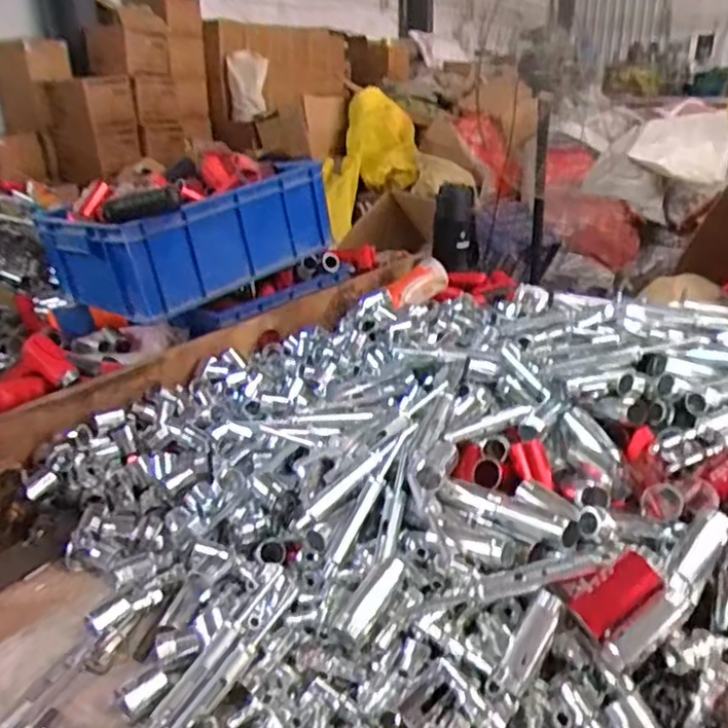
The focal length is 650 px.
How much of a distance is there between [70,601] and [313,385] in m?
0.366

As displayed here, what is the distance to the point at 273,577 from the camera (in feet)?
1.826

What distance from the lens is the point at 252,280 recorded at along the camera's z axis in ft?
3.479

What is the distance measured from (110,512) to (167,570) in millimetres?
123

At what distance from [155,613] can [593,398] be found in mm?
458

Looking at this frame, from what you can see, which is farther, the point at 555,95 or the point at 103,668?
the point at 555,95

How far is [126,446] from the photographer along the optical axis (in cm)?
79.4

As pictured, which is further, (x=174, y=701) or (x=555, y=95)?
(x=555, y=95)

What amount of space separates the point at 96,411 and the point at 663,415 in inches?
25.22

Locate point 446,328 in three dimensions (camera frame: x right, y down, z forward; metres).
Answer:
(0.110, -0.047, 0.861)

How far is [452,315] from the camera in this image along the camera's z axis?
89.8 centimetres

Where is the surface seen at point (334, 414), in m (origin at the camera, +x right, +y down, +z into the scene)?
(-0.031, 0.055, 0.693)

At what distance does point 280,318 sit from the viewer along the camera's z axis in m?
1.064

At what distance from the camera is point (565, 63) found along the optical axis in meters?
2.049

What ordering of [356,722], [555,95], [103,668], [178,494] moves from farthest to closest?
1. [555,95]
2. [178,494]
3. [103,668]
4. [356,722]

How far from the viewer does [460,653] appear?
1.461 ft

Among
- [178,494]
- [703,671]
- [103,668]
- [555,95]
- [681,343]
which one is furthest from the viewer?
[555,95]

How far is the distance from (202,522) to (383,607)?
250 mm

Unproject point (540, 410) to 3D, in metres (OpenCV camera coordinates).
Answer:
(0.174, 0.046, 0.637)

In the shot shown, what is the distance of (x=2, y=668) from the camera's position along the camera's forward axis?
0.522 m

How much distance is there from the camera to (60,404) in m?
0.772

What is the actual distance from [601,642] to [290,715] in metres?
0.220

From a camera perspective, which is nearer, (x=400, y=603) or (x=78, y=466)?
(x=400, y=603)
